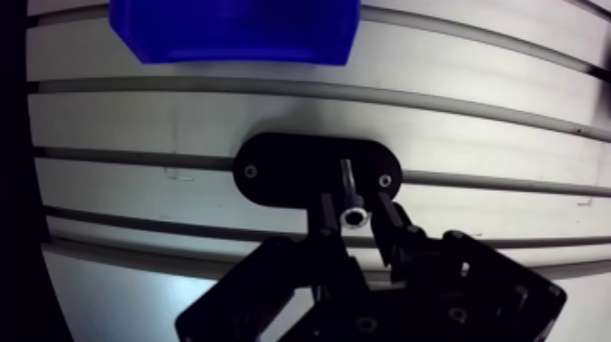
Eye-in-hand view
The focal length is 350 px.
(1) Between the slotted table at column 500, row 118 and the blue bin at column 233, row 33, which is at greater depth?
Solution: the slotted table
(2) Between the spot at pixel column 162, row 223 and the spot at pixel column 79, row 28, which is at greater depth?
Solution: the spot at pixel column 162, row 223
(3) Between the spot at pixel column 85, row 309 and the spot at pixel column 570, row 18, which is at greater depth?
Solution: the spot at pixel column 85, row 309
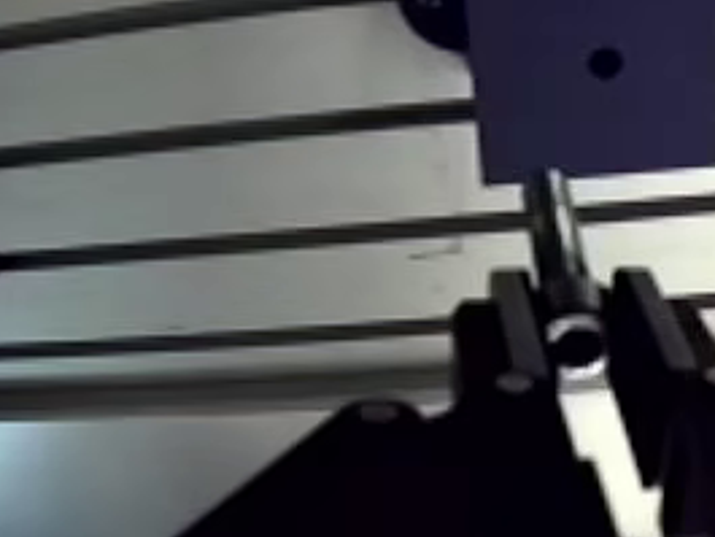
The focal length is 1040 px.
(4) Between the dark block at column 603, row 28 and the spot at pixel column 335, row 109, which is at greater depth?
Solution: the spot at pixel column 335, row 109
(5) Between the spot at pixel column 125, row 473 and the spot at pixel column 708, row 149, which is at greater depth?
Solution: the spot at pixel column 125, row 473
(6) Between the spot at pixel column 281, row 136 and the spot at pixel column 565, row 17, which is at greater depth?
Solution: the spot at pixel column 281, row 136
